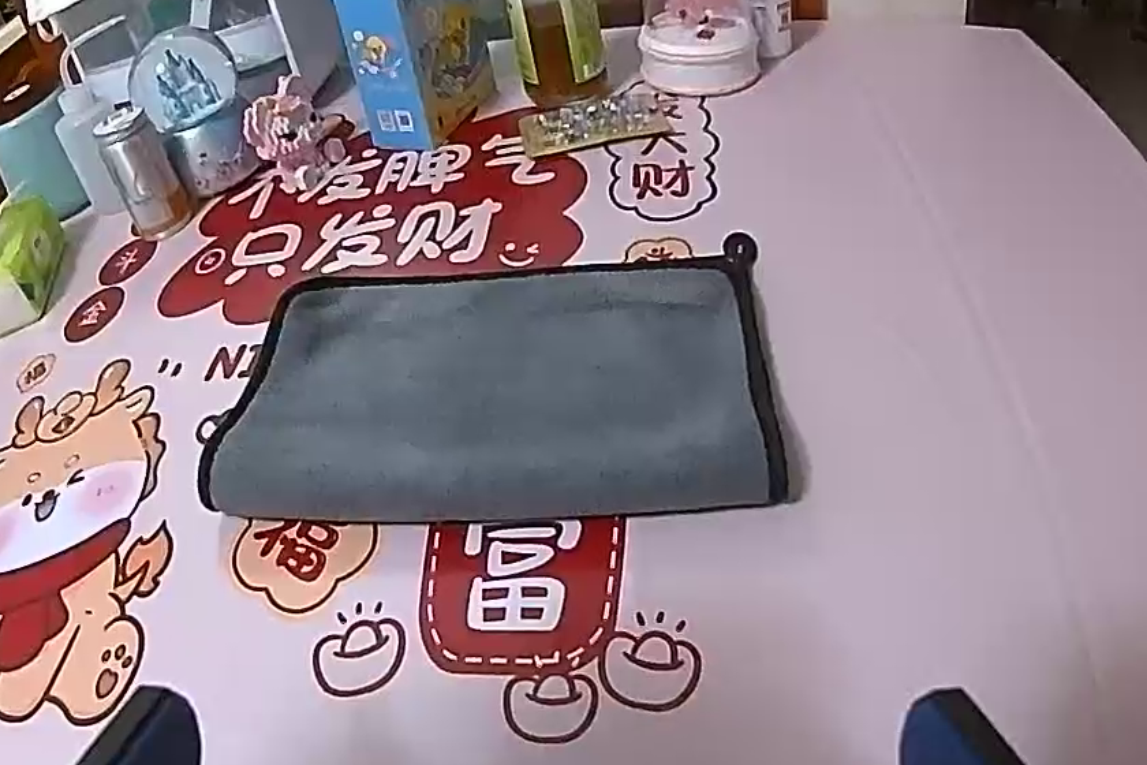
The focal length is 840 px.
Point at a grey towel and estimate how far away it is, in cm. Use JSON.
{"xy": [564, 394], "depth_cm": 43.9}
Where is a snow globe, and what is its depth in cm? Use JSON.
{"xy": [694, 43], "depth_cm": 63.5}
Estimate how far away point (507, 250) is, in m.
0.551
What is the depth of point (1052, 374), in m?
0.410
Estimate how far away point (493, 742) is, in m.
0.335
